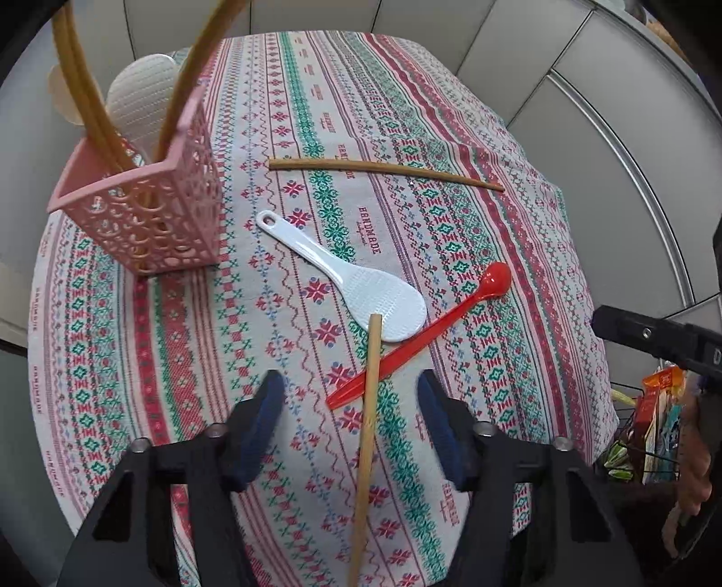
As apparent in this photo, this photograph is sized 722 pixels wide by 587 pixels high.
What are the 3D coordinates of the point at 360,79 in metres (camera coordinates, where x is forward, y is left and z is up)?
(0.284, -0.011, 0.306)

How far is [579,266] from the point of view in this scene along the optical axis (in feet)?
0.823

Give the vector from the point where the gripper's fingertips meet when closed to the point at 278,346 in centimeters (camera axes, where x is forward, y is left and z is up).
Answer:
(3.7, 4.6, 0.9)

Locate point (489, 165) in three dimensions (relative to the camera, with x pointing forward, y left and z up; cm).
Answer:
(26.3, -15.8, 16.1)

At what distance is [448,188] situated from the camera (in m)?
0.234

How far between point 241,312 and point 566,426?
0.305 m

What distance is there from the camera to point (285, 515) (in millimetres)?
134

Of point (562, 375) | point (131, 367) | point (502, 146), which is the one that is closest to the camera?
point (131, 367)

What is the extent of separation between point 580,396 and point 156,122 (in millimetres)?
411

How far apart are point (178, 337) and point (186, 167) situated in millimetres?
108

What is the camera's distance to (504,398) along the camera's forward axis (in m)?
0.188

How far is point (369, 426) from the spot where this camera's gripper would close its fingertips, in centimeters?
5.0

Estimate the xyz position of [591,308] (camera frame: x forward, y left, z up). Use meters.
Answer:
(0.238, -0.282, -0.004)

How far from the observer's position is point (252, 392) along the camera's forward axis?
0.156m

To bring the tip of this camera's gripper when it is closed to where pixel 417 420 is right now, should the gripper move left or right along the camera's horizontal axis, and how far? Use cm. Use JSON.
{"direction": "right", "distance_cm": 4.4}

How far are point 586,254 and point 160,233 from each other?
879mm

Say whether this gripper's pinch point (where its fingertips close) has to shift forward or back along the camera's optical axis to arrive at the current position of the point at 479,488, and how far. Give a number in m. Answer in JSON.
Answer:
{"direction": "back", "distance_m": 0.077}

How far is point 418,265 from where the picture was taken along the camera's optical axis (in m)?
0.203

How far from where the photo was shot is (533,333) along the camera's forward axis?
0.690 feet

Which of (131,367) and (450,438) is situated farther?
(131,367)

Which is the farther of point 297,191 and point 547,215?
point 547,215

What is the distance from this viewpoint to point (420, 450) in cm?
16.5

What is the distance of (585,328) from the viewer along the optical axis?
0.229 meters

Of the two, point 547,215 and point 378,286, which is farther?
point 547,215

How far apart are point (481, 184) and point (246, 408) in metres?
0.282

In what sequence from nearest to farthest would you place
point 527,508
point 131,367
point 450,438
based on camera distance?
1. point 450,438
2. point 131,367
3. point 527,508

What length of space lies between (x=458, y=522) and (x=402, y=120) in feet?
1.296
